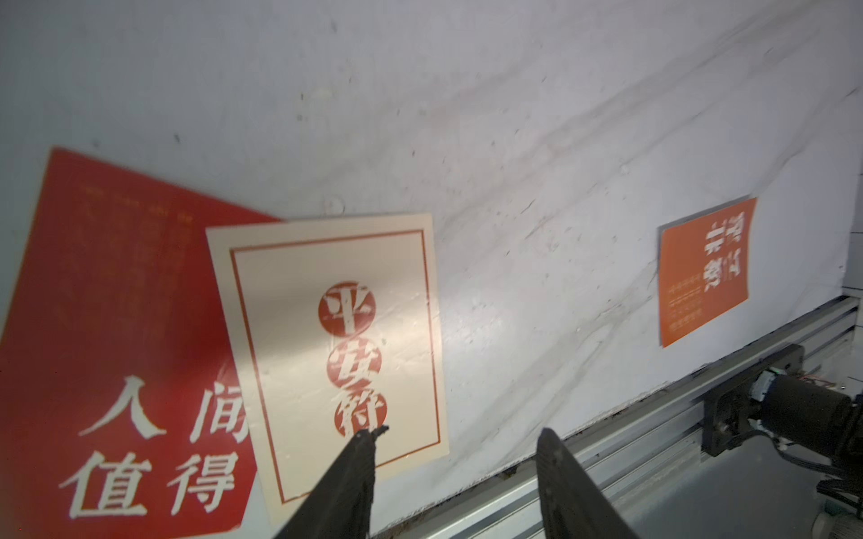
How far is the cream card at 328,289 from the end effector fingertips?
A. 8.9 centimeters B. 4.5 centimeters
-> A
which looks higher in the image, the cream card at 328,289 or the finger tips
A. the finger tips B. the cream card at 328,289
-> B
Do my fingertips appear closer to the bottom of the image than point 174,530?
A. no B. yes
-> A
